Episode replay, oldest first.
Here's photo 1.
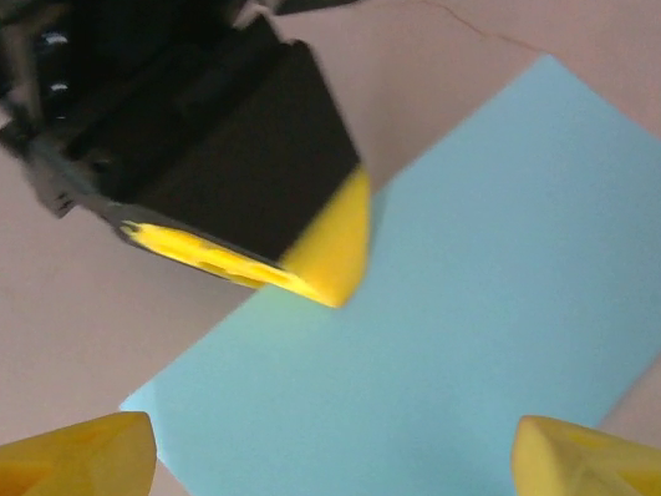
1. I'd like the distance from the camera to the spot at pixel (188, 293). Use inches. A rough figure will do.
8 in
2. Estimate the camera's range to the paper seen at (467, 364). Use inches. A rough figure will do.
6 in
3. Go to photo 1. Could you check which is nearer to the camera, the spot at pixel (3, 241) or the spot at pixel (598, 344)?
The spot at pixel (598, 344)
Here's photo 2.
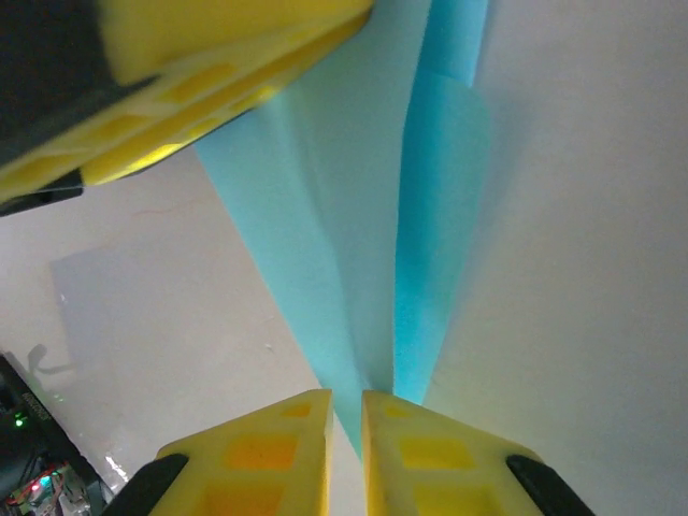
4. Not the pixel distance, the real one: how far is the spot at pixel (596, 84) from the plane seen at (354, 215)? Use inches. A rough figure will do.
2 in
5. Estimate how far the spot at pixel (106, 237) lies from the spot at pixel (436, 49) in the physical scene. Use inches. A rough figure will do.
6 in
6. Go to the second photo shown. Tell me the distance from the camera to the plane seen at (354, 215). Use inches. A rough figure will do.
4 in
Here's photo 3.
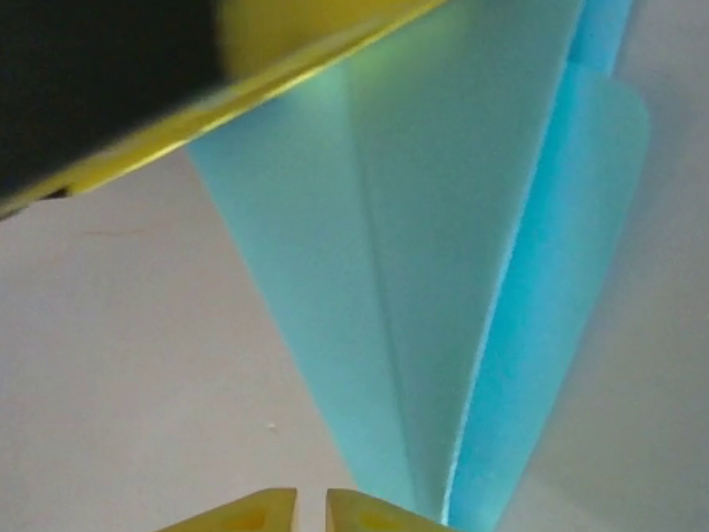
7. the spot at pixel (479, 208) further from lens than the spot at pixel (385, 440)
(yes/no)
No
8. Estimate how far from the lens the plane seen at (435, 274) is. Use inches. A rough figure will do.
4 in
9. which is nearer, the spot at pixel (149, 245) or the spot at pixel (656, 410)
The spot at pixel (656, 410)
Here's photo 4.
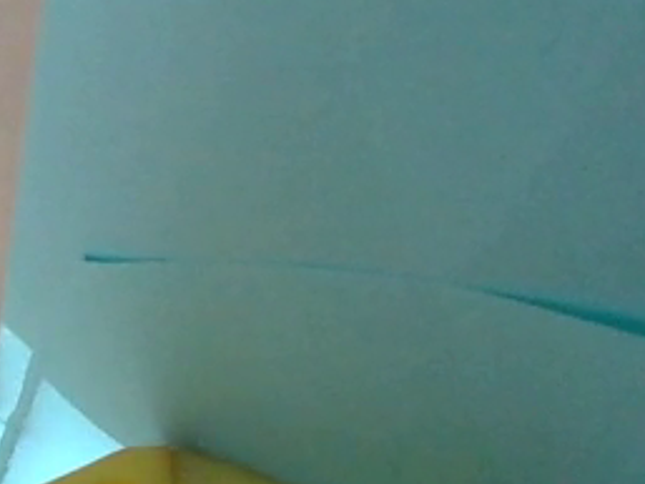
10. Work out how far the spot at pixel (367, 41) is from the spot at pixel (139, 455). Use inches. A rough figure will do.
2 in
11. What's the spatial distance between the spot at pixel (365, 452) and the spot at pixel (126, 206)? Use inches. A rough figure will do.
1 in
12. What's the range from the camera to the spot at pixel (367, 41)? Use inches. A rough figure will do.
2 in
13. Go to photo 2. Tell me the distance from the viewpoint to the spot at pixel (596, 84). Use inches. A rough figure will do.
2 in
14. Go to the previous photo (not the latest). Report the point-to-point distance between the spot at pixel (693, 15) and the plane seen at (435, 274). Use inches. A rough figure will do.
2 in
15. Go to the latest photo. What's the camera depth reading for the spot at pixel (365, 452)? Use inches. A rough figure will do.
3 in
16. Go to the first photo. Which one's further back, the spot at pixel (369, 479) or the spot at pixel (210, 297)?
The spot at pixel (210, 297)
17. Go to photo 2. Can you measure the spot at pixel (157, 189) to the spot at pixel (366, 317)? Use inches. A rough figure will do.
3 in
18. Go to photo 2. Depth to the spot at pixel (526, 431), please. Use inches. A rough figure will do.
3 in
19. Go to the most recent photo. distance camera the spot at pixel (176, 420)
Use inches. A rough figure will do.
4 in
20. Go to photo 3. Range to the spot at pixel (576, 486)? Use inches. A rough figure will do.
4 in
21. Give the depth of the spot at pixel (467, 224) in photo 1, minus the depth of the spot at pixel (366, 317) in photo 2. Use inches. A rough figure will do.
4 in
